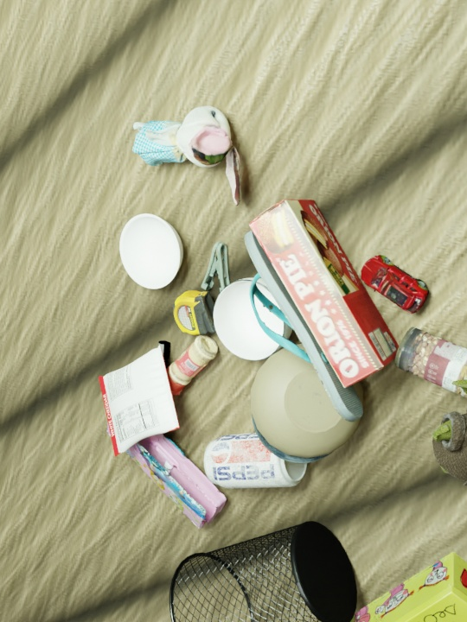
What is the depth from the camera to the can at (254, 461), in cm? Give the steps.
Opposite edges: (203, 468), (307, 465)
Physical size across the line of sight ≈ 15.0 cm
Size in the image = √((307 - 203)² + (468 - 465)²) = 104 px
Focal length ≈ 790 px
Distance from the camera = focal length × physical size / size in the image = 790 × 15.0 / 104 = 113.9 cm
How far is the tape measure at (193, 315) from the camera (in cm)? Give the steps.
Opposite edges: (193, 289), (193, 335)
Physical size across the line of sight ≈ 6.7 cm
Size in the image = 335 - 289 = 46 px
Distance from the camera = focal length × physical size / size in the image = 790 × 6.7 / 46 = 115.1 cm
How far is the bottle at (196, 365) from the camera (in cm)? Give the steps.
Opposite edges: (214, 340), (170, 386)
Physical size across the line of sight ≈ 9.6 cm
Size in the image = √((214 - 170)² + (386 - 340)²) = 64 px
Distance from the camera = focal length × physical size / size in the image = 790 × 9.6 / 64 = 118.5 cm
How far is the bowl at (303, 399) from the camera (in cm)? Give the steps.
Opposite edges: (261, 365), (330, 453)
Physical size across the line of sight ≈ 14.6 cm
Size in the image = √((330 - 261)² + (453 - 365)²) = 112 px
Distance from the camera = focal length × physical size / size in the image = 790 × 14.6 / 112 = 103.0 cm
